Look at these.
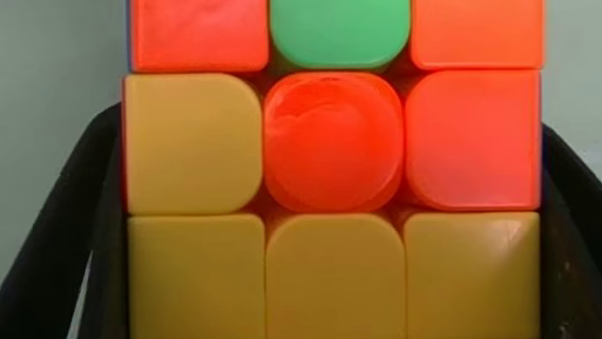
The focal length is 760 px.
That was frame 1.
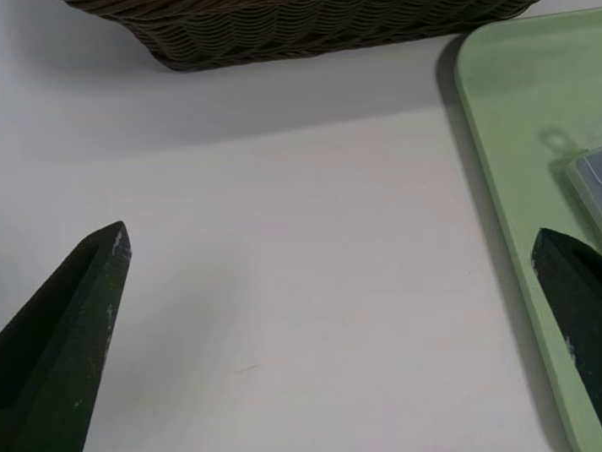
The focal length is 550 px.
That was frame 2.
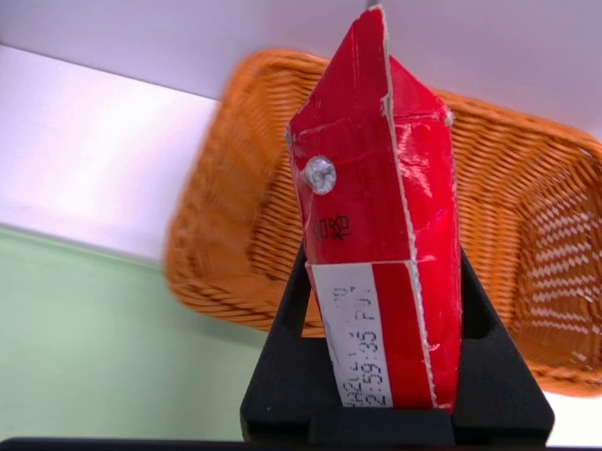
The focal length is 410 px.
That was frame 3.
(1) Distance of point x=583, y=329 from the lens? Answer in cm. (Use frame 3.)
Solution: 26.0cm
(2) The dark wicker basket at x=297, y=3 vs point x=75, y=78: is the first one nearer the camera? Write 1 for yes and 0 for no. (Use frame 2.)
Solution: 1
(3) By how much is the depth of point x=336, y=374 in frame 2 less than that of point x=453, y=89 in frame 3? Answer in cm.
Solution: 4.1cm
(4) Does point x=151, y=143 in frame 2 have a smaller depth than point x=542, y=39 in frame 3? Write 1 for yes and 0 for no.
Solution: 0
